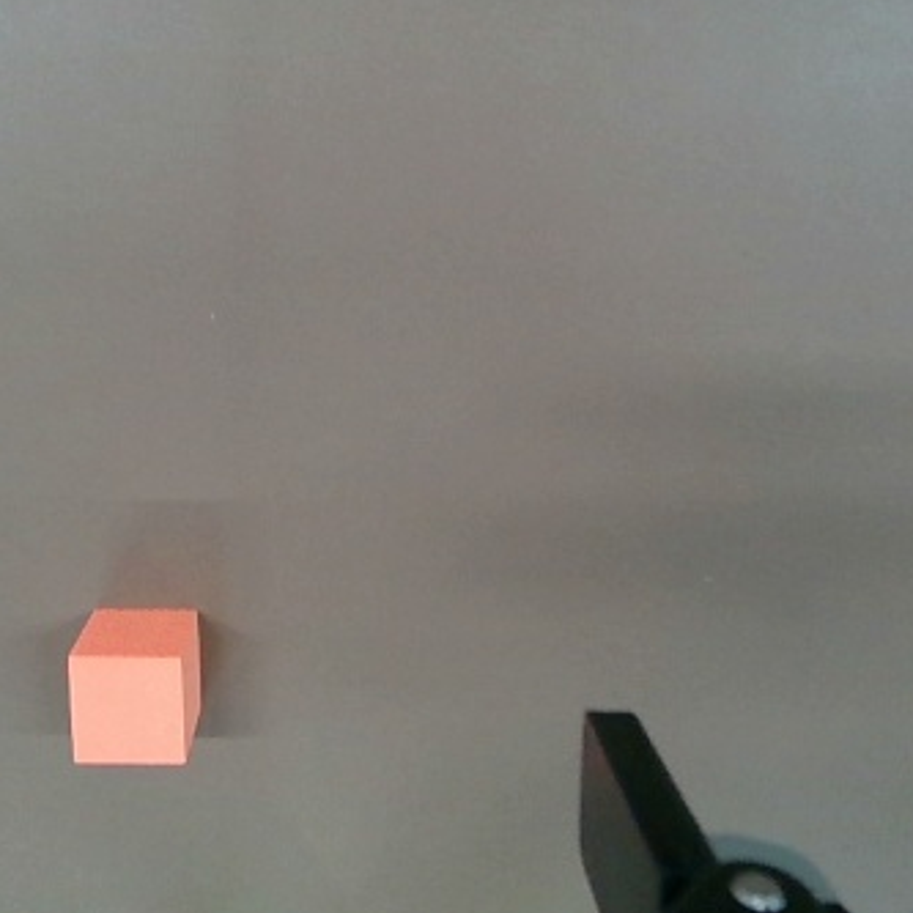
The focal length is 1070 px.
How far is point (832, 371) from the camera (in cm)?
58.1
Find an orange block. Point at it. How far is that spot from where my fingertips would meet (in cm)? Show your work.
Where the fingertips would meet: pixel (279, 730), depth ≈ 16.4 cm
Orange block: pixel (138, 656), depth ≈ 55.7 cm
Ahead = object depth - fingertip depth = 55.7 - 16.4 = 39.3 cm
Right of the fingertips ≈ -10.0 cm
Down from the fingertips ≈ 10.5 cm
Distance = √(ahead² + right² + down²) = √(39.3² + (-10.0)² + 10.5²) = 41.9 cm
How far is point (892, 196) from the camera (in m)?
0.562
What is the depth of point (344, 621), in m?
0.611
